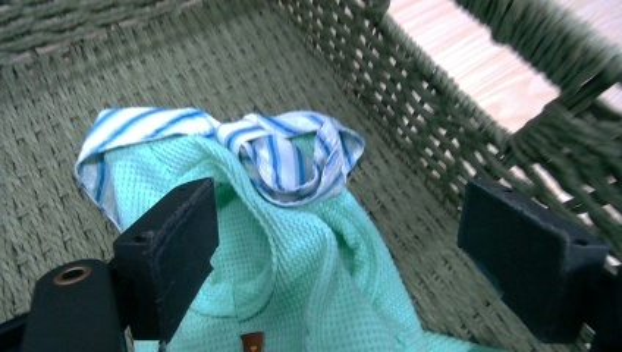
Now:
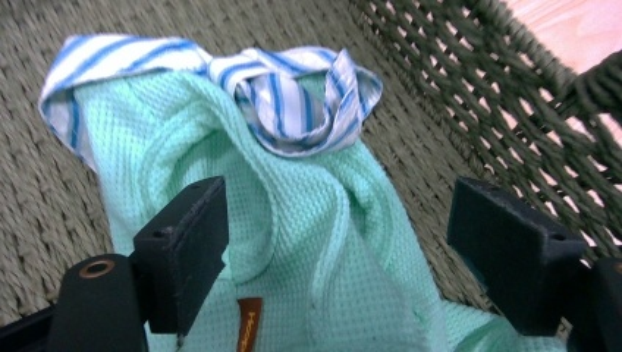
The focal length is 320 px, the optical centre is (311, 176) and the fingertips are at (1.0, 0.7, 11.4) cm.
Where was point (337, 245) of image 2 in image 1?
[326, 280]
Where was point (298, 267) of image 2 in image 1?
[295, 302]
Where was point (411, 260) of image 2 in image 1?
[394, 294]
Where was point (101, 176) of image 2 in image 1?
[123, 226]
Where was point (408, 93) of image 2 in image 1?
[388, 146]
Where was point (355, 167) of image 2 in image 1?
[343, 213]
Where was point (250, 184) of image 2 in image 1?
[251, 229]
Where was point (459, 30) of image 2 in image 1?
[422, 97]
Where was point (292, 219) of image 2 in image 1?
[289, 259]
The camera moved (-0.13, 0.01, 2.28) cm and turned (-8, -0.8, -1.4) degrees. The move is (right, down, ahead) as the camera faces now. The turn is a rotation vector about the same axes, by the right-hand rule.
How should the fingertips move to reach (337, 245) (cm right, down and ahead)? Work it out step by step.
In image 1: (326, 280)
Lens distortion: small
With the camera's turn undone = (326, 280) rotated by (8, 0.8, 1.4) degrees = (328, 233)
Shift in y = 233 - 245 = -12 px
Pixels from centre = 233 - 176 = 57 px
Depth = (focal length × move down - pixels from centre × move ahead) / shift = (320 × 0.01 - 57 × 2.28) / (-12) = (3.2 - 129.96) / (-12) = -126.76 / (-12) = 10.6 cm
Right of the camera = (x - centre x) × depth / focal length = (337 - 311) × 10.6 / 320 = 0.9 cm
Down from the camera = (y - centre y) × depth / focal length = (245 - 176) × 10.6 / 320 = 2.3 cm
Offset = (right, down, depth) - fingertips = (0.9, 2.3, 10.6) - (1.0, 0.7, 11.4) = (-0.1, 1.6, -0.8) cm
Would the fingertips close on that exact spot? maybe
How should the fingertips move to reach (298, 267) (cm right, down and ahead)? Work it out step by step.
In image 1: (295, 302)
Lens distortion: small
With the camera's turn undone = (295, 302) rotated by (8, 0.8, 1.4) degrees = (298, 252)
Shift in y = 252 - 267 = -15 px
Pixels from centre = 252 - 176 = 76 px
Depth = (focal length × move down - pixels from centre × move ahead) / shift = (320 × 0.01 - 76 × 2.28) / (-15) = (3.2 - 173.28) / (-15) = -170.08 / (-15) = 11.3 cm
Right of the camera = (x - centre x) × depth / focal length = (298 - 311) × 11.3 / 320 = -0.5 cm
Down from the camera = (y - centre y) × depth / focal length = (267 - 176) × 11.3 / 320 = 3.2 cm
Offset = (right, down, depth) - fingertips = (-0.5, 3.2, 11.3) - (1.0, 0.7, 11.4) = (-1.5, 2.5, -0.1) cm
Would the fingertips close on that exact spot? no
